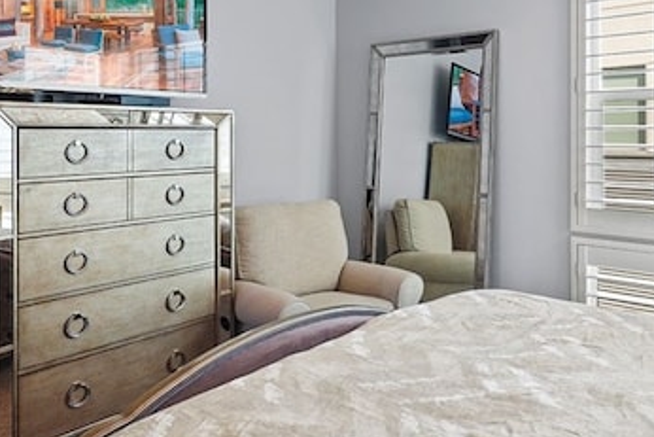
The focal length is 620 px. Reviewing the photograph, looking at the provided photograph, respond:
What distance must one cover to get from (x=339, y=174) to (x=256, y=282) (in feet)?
4.09

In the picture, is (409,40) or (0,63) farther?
(409,40)

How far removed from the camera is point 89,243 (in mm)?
2716

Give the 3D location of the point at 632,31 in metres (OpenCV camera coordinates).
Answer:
(1.56, -0.95, 2.91)

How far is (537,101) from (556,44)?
33 centimetres

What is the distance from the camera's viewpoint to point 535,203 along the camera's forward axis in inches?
132

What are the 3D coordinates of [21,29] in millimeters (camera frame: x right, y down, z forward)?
(-1227, -777, 2610)

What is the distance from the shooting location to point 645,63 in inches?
113

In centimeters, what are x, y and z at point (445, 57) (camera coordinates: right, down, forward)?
(73, -99, 366)

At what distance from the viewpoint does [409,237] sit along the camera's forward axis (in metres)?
3.87

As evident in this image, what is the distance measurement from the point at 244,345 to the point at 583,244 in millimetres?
2124

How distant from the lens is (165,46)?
10.1 feet

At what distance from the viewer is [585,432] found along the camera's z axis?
4.01ft

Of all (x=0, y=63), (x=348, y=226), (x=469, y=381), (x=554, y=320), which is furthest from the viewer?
(x=348, y=226)

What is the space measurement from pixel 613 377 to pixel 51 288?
211cm

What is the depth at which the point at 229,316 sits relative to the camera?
3.28 metres

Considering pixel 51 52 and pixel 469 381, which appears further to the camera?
pixel 51 52

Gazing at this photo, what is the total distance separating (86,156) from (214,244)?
773 millimetres

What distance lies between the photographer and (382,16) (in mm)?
4005

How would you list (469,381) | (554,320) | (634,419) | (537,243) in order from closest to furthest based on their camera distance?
(634,419) → (469,381) → (554,320) → (537,243)

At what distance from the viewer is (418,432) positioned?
125 cm

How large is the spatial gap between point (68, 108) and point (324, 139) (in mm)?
1988

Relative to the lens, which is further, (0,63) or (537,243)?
(537,243)
